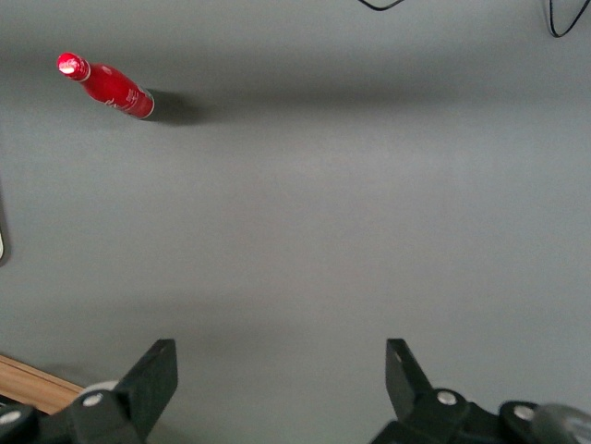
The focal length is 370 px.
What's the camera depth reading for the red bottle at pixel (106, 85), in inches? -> Approx. 16.7 in
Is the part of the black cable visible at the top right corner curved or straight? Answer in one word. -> Curved
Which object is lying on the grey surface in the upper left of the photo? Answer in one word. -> Bottle
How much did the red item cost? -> I can't tell its price from the photo.
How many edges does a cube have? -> A cube has twelve edges.
